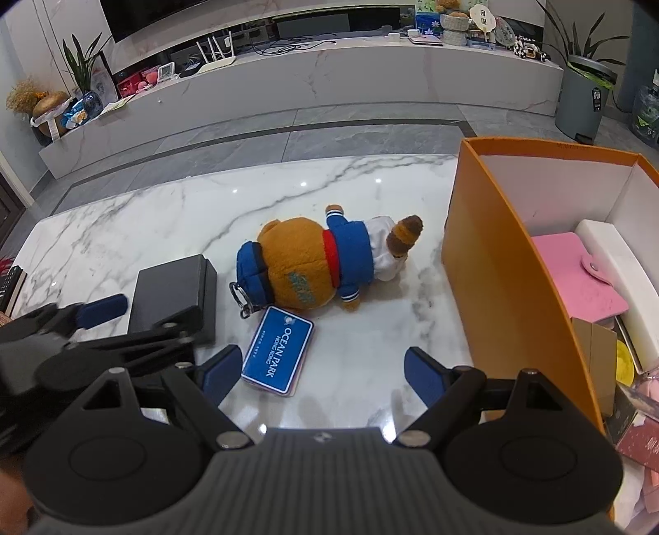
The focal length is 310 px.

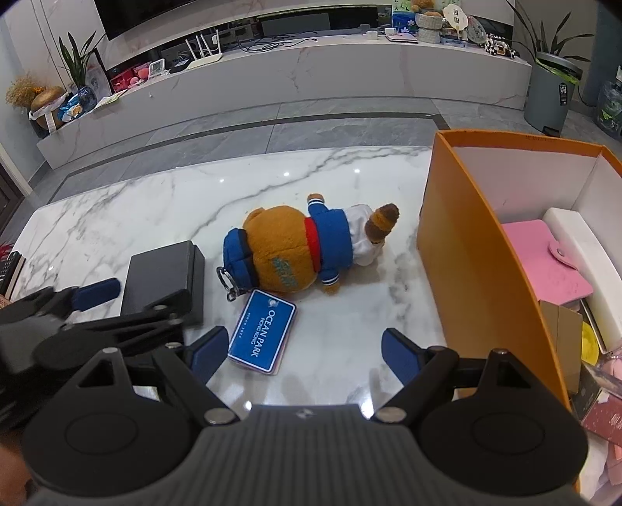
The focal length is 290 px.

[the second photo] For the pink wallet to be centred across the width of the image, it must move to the left.
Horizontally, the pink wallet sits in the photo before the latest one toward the right.
